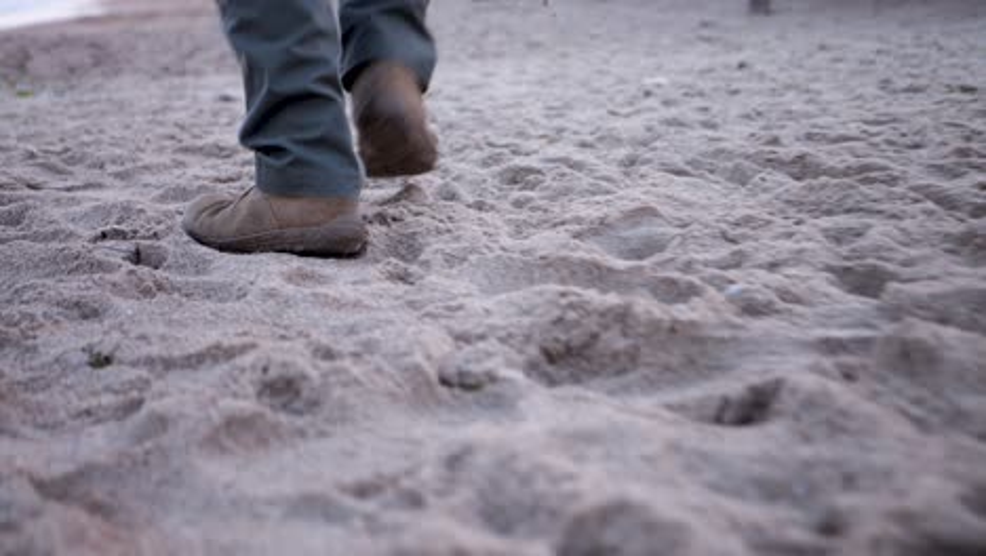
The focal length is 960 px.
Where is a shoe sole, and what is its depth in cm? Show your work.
Location: (302, 241)
Edges: (196, 241), (365, 236)
Size in pixels = √((365 − 196)² + (241 − 236)²) = 169 px
True size ≈ 25.0 cm
Depth = focal length × true size / size in pixels = 960 × 25.0 / 169 = 142.0 cm
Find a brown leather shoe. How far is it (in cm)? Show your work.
Location: (277, 224)
Edges: (184, 220), (365, 230)
Size in pixels = √((365 − 184)² + (230 − 220)²) = 181 px
True size ≈ 27.0 cm
Depth = focal length × true size / size in pixels = 960 × 27.0 / 181 = 143.2 cm
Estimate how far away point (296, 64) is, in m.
1.330
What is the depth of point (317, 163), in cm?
140.1
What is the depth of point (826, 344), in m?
1.108
